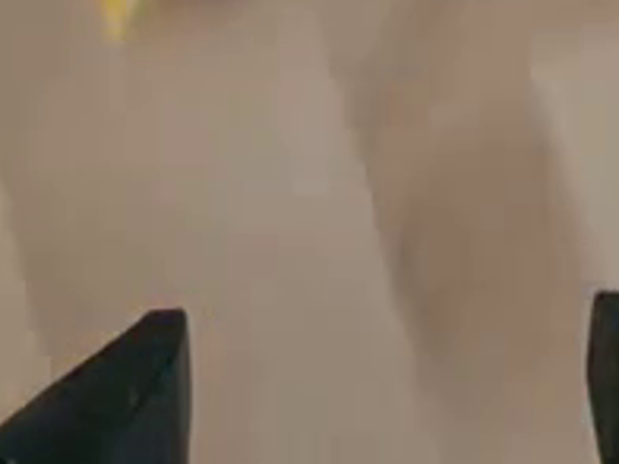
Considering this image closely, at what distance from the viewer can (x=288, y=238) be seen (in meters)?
0.259

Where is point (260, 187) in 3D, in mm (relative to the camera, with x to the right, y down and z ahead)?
(-13, -11, 260)

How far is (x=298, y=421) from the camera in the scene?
256 millimetres

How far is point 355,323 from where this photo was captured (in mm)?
256

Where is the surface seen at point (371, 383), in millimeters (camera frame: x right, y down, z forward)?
(15, 37, 254)

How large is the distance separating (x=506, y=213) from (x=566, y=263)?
19 mm

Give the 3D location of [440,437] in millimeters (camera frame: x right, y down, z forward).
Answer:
(31, 49, 252)

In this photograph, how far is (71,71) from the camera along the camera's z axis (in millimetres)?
267

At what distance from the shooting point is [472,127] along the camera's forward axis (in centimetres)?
25.6

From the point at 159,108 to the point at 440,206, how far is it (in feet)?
0.248

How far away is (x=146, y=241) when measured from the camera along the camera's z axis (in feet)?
0.860

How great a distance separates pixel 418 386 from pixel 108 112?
10.5 centimetres

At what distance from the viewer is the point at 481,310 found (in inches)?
9.96

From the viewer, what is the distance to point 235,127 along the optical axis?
26.2 centimetres

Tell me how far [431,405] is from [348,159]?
6.3 centimetres

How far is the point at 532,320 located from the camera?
0.252 m

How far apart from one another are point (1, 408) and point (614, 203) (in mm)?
161
